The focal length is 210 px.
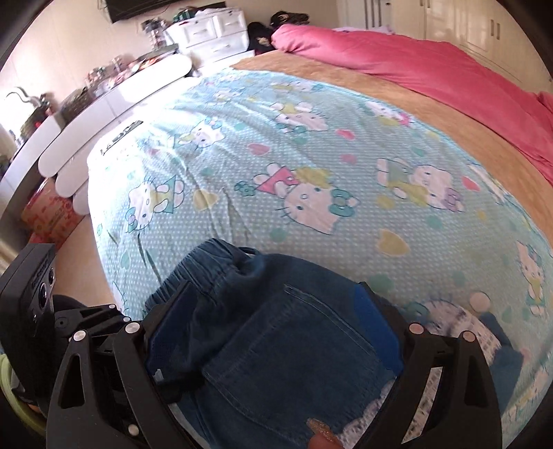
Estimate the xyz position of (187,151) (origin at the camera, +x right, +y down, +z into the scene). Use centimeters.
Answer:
(-14.7, -12.9, 32.1)

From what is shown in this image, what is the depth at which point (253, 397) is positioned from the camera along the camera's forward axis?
0.11m

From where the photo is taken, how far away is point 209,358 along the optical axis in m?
0.12

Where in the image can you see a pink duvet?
(431, 79)

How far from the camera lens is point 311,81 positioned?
430 millimetres

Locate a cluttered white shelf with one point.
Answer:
[103,100]

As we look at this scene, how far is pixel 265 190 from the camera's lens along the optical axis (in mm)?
248

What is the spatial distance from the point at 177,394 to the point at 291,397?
0.08 m

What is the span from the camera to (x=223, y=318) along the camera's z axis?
0.439ft

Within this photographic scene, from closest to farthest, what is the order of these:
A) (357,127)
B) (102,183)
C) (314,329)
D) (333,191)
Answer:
1. (314,329)
2. (333,191)
3. (357,127)
4. (102,183)

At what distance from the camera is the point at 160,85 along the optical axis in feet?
3.17

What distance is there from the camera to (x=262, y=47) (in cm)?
122.5

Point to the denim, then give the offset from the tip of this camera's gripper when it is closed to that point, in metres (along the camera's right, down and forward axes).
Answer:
(276, 345), offset (0.001, 0.045, 0.001)

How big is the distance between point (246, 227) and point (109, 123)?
132.8 cm

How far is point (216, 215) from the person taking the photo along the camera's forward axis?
23.5 centimetres

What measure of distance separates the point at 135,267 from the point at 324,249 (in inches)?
8.53

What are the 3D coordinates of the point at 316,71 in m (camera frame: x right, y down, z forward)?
(0.122, -0.451, 0.482)

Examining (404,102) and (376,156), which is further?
(404,102)

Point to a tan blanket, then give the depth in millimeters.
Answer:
(346,83), 416 millimeters

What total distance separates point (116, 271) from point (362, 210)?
315 millimetres

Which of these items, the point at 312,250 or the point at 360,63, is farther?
the point at 360,63
